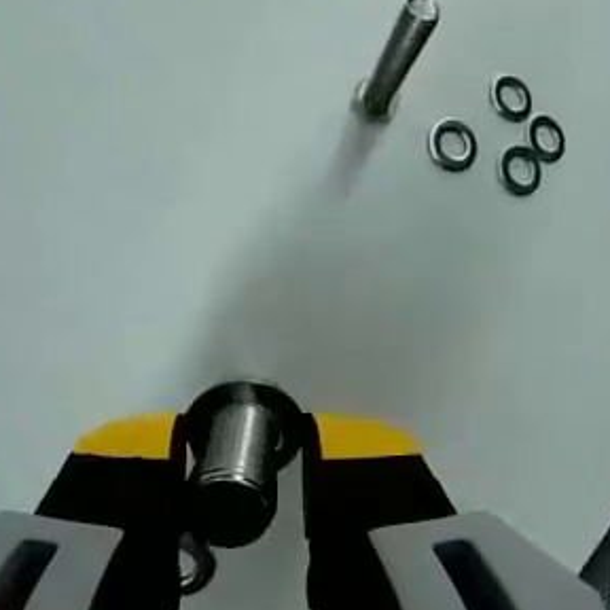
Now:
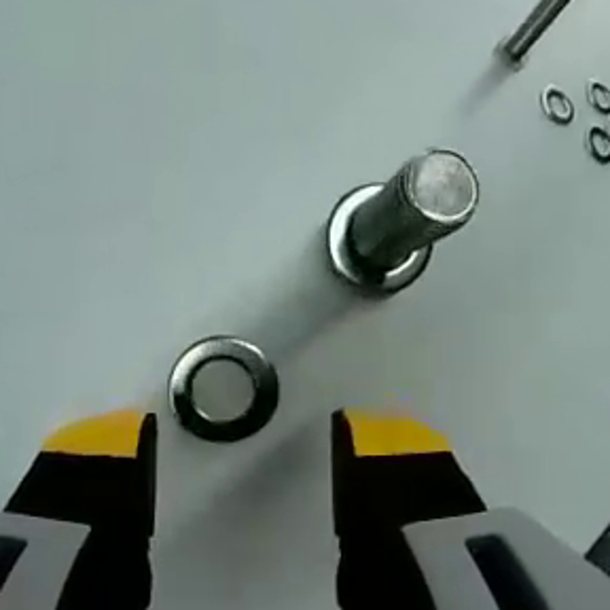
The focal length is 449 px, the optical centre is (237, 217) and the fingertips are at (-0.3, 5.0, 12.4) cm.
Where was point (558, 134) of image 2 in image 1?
[461, 180]
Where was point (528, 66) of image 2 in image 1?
[399, 114]
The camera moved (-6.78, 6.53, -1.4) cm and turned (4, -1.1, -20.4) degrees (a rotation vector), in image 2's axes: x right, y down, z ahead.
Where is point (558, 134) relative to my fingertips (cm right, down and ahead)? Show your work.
In image 1: (461, 180)
Lens distortion: too large to triangulate
Depth ≈ 16.0 cm
Right of the camera ≈ 14.2 cm
Down from the camera ≈ -3.7 cm
From the fingertips = (right, down, depth) − fingertips = (14.2, -3.7, 16.0) − (-0.3, 5.0, 12.4) = (14.5, -8.7, 3.6) cm
If I closed now, would that point be between the fingertips? no
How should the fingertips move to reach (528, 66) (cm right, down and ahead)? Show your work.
In image 1: (399, 114)
Lens distortion: too large to triangulate
Depth ≈ 16.9 cm
Right of the camera ≈ 13.6 cm
Down from the camera ≈ -7.0 cm
From the fingertips = (right, down, depth) − fingertips = (13.6, -7.0, 16.9) − (-0.3, 5.0, 12.4) = (13.9, -12.0, 4.5) cm
If I closed now, would that point be between the fingertips? no
